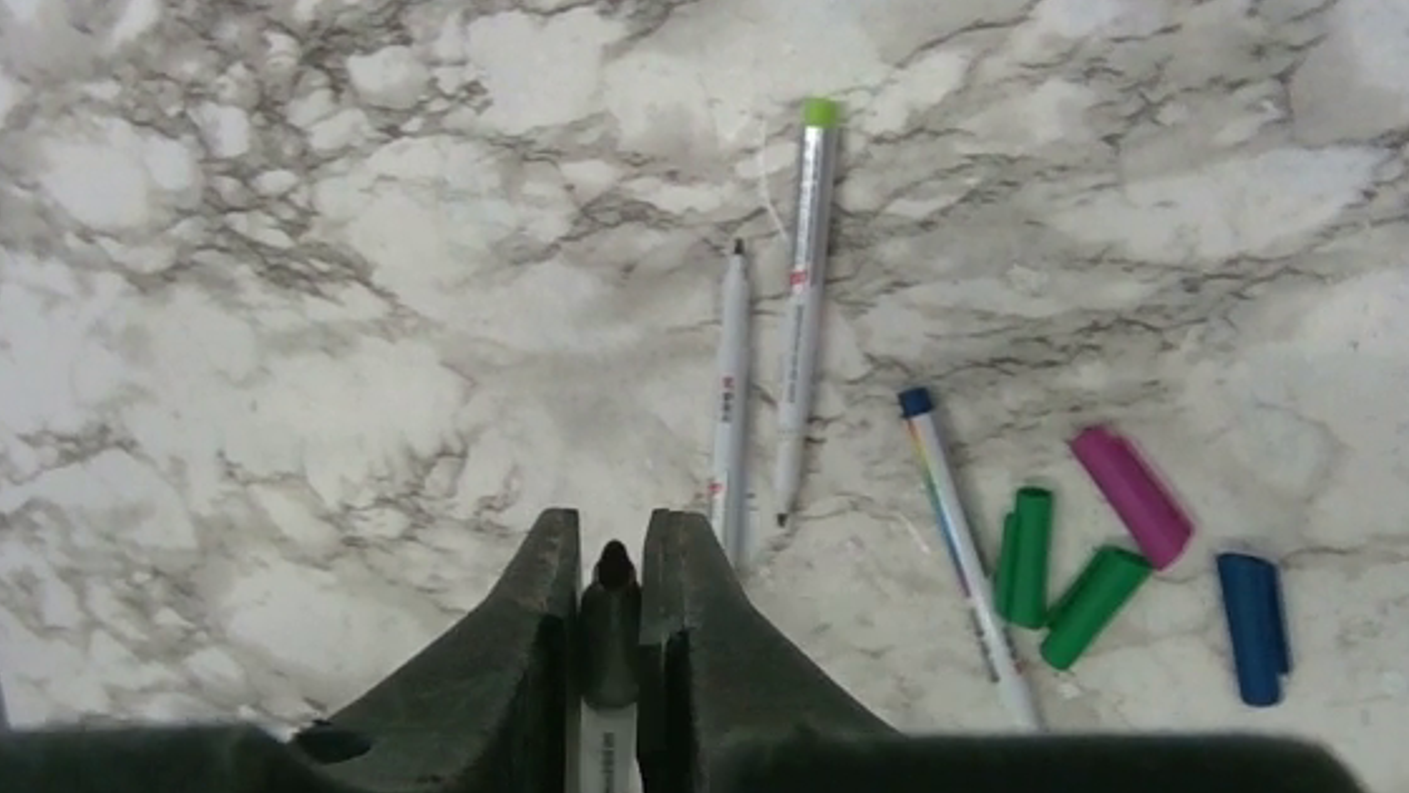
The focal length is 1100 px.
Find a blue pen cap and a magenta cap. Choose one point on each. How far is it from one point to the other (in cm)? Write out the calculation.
Blue pen cap: pixel (1251, 585), depth ≈ 28.6 cm
Magenta cap: pixel (1133, 489), depth ≈ 29.5 cm
Offset across the image ≈ 3.7 cm
Depth offset = 29.5 - 28.6 = 0.9 cm
Distance = sqrt(offset across the image^2 + depth offset^2) = sqrt(3.7^2 + 0.9^2) = 3.8 cm
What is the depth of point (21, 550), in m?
0.600
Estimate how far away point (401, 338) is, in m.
0.427
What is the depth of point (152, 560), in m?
0.540
